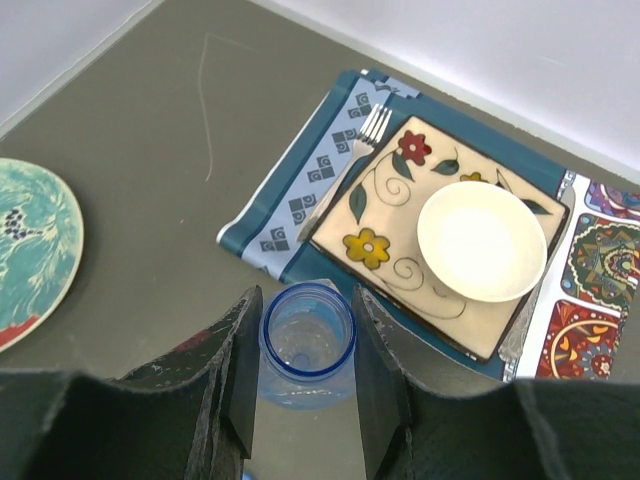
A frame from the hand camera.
distance from camera to the teal plate at [30, 251] (cm)	38.8
extra camera distance the patterned plate at [375, 216] compared to the point at [388, 449] (cm)	34.2
the point at [460, 390] depth estimate (cm)	6.2
